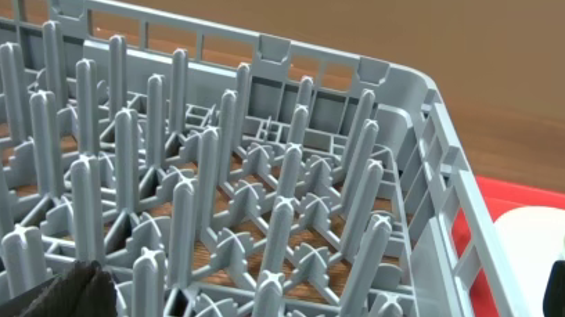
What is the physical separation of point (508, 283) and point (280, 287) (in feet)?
0.341

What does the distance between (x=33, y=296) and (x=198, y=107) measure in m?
0.371

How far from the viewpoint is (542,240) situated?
0.358 meters

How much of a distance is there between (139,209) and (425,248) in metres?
0.200

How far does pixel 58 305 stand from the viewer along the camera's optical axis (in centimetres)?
8.4

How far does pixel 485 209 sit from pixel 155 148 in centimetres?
25.0

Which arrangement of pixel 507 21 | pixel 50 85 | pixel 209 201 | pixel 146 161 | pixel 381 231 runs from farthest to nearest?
pixel 507 21 > pixel 50 85 > pixel 146 161 > pixel 209 201 > pixel 381 231

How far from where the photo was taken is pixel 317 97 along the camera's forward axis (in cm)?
42.6

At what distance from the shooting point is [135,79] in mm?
449

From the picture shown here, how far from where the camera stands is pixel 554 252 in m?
0.347

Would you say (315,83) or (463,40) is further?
(463,40)

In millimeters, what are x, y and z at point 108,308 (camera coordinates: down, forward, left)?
(31, 102, 36)

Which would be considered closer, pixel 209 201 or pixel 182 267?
pixel 182 267

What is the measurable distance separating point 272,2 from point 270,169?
261 millimetres

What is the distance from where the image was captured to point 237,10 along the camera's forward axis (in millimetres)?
559

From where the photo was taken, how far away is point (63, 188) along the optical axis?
1.110ft

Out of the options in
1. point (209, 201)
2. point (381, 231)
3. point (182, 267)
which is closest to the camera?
point (381, 231)

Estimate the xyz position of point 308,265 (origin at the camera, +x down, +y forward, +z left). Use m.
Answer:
(0.068, 0.293, -0.017)

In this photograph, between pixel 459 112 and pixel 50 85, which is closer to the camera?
pixel 50 85

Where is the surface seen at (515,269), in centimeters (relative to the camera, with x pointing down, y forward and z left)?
(8.5, 33.2, -17.9)

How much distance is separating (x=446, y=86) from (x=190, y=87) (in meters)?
0.354

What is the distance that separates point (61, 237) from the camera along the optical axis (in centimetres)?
31.1

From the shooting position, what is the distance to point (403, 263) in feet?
1.083
